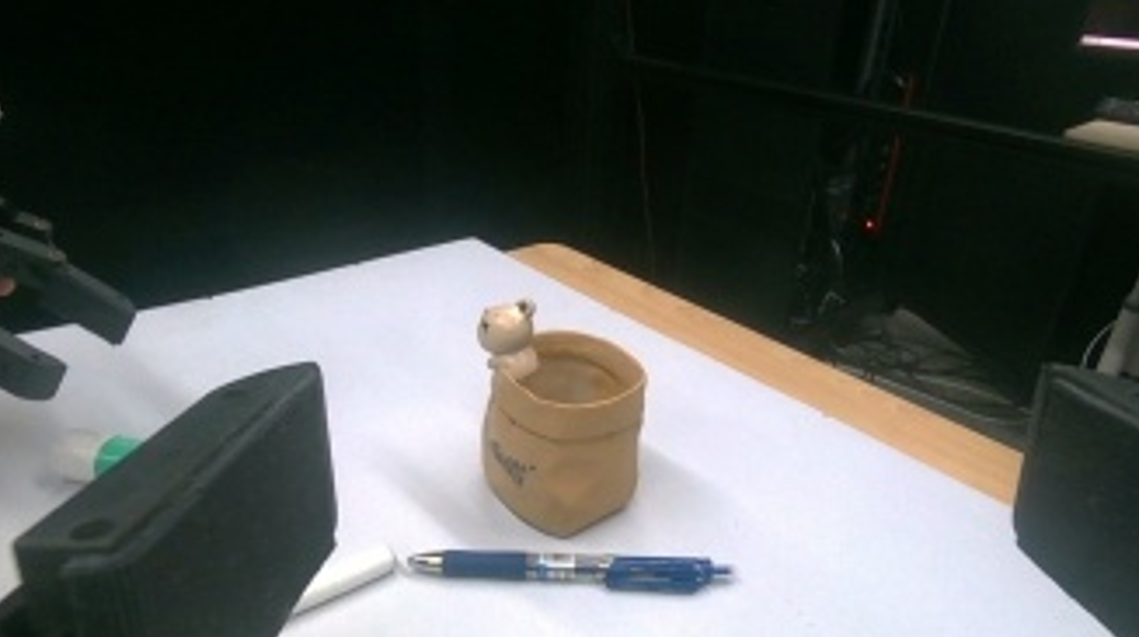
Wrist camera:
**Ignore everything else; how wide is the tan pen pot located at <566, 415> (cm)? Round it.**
Maybe 7 cm.

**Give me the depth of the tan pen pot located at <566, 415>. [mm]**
Looks like 338 mm.

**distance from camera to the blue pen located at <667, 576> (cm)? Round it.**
I'd say 35 cm.

